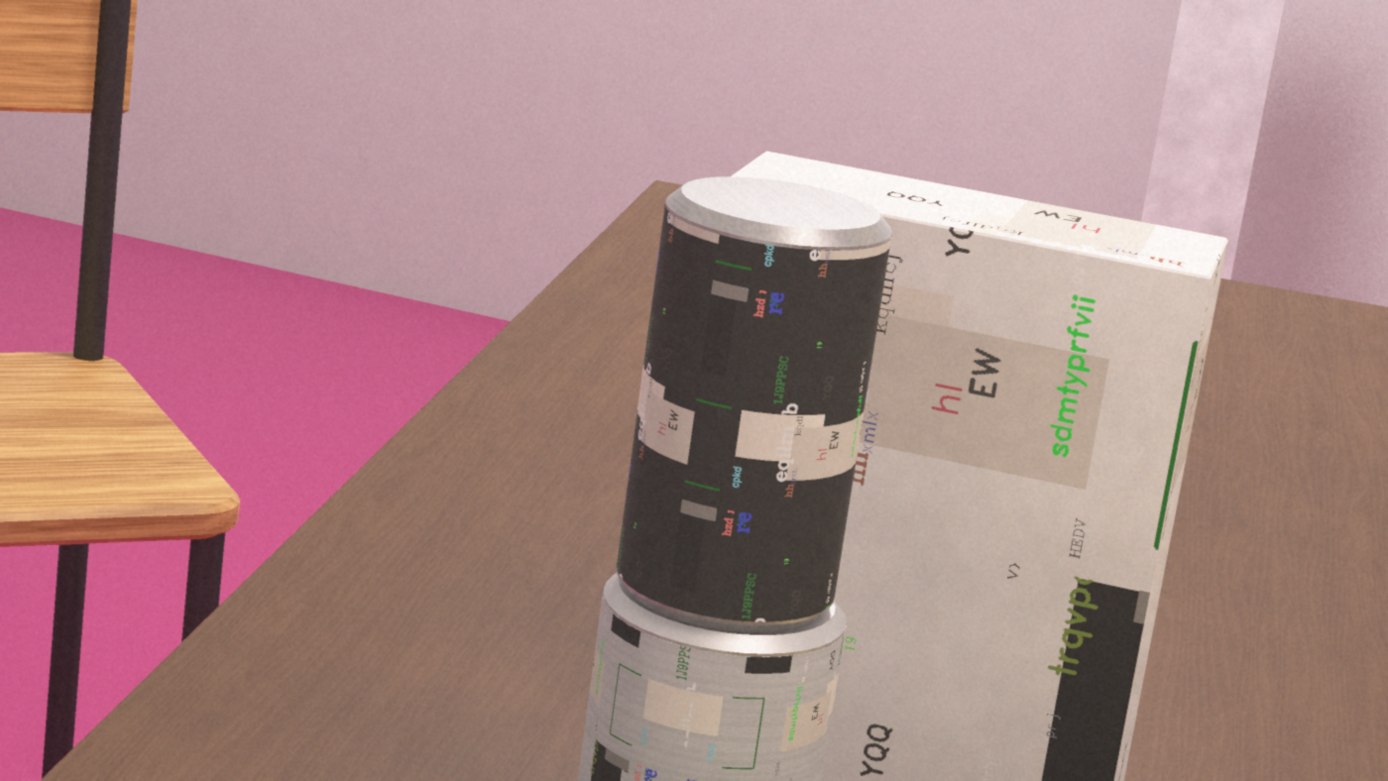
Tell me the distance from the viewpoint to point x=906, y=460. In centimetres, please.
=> 96.7
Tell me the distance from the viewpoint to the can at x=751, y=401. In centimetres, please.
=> 81.8
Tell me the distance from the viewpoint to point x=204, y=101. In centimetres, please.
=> 476.5
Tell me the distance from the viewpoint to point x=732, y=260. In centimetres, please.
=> 80.9
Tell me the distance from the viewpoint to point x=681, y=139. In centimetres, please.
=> 451.7
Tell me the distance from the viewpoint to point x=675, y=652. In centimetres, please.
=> 84.1
